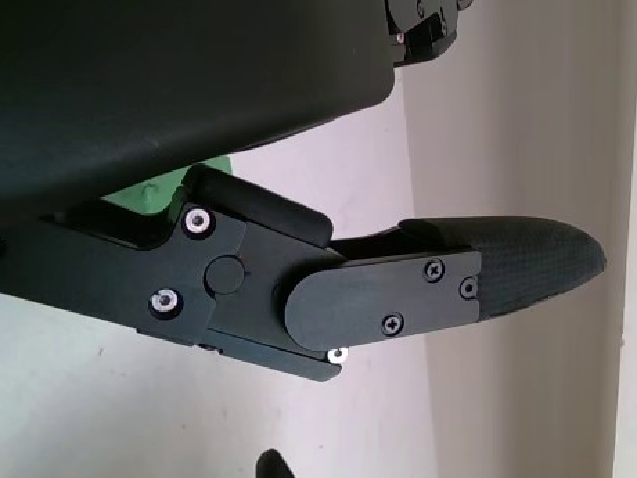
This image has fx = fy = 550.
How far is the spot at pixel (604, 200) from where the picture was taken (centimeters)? Roughly 44.2cm.
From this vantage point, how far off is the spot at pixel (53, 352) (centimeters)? It's roughly 18.4cm from the lens.
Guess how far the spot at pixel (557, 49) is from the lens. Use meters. Depth: 0.425m.
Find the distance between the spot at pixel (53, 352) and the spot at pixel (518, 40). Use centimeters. Roughly 41.2cm.
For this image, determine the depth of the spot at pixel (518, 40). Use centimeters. The depth is 43.8cm.
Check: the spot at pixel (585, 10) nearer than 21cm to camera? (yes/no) no
